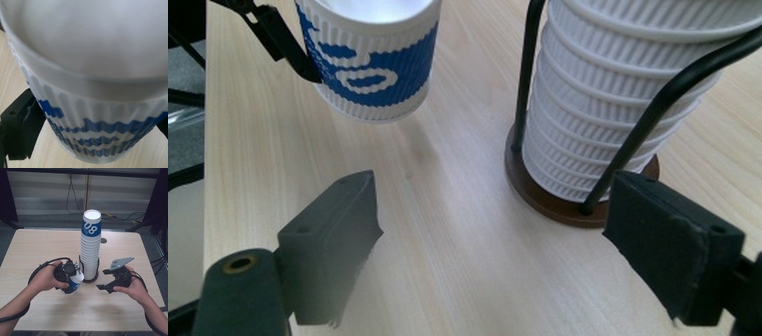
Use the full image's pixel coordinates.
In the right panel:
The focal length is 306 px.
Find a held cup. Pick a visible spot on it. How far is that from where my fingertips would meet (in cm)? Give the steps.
Where the fingertips would meet: at (488, 185), depth ≈ 11.2 cm
Held cup: at (374, 59), depth ≈ 13.4 cm
Ahead = object depth − fingertip depth = 13.4 − 11.2 = 2.2 cm
Right of the fingertips ≈ -4.8 cm
Down from the fingertips ≈ -5.4 cm
Total distance = √(ahead² + right² + down²) = √(2.2² + (-4.8)² + (-5.4)²) = 7.6 cm
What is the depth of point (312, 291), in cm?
6.5
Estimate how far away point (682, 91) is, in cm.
10.4
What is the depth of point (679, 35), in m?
0.097
